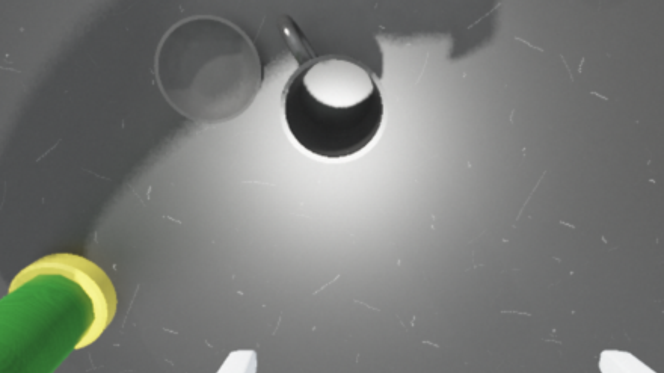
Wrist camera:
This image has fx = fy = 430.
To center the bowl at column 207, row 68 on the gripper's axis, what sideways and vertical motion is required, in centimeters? Left 13.5 centimetres and up 5.0 centimetres.
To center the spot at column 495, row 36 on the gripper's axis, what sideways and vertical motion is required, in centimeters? Right 10.1 centimetres and up 7.5 centimetres.
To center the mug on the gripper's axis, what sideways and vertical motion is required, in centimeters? Left 3.5 centimetres and up 2.3 centimetres.
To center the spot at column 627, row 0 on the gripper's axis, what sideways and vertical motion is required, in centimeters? Right 20.4 centimetres and up 10.3 centimetres.
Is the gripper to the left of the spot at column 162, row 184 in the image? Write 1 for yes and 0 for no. 0
